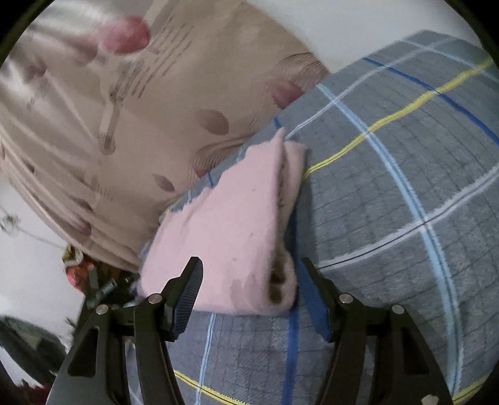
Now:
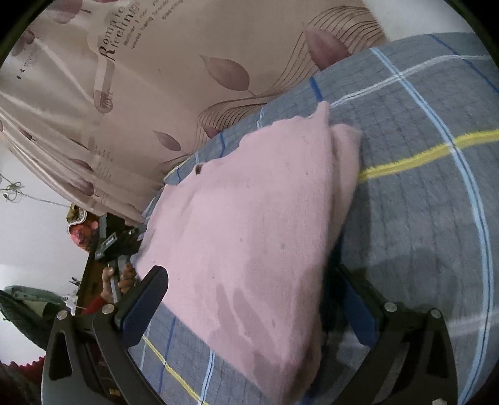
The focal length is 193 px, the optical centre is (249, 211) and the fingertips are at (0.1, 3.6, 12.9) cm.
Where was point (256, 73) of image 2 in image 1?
[234, 119]
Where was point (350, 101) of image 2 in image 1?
[301, 129]
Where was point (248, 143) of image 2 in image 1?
[229, 174]
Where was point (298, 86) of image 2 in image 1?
[266, 126]
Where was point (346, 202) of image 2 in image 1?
[294, 193]
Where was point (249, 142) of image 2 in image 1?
[230, 173]
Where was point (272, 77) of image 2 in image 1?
[246, 121]
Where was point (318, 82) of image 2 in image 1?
[279, 120]
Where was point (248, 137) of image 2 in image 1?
[229, 169]
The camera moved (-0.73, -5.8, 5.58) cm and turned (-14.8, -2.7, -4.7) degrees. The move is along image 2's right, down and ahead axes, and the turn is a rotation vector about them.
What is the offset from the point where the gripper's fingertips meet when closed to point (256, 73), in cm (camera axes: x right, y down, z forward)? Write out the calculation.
In image 1: (234, 119)
Lens distortion: too large to triangulate
Depth by eye ≈ 23.7 cm
Right of the camera ≈ 1.1 cm
Down from the camera ≈ -21.0 cm
Offset = (right, down, depth) − fingertips = (1.1, -21.0, 23.7) − (0.1, 3.6, 12.9) = (1.0, -24.6, 10.8) cm
Between the fingers? no
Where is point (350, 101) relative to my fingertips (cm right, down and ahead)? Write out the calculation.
In image 1: (301, 129)
Lens distortion: too large to triangulate
Depth by eye ≈ 15.9 cm
Right of the camera ≈ 10.7 cm
Down from the camera ≈ -11.6 cm
Offset = (right, down, depth) − fingertips = (10.7, -11.6, 15.9) − (0.1, 3.6, 12.9) = (10.6, -15.2, 3.0) cm
Between the fingers? no
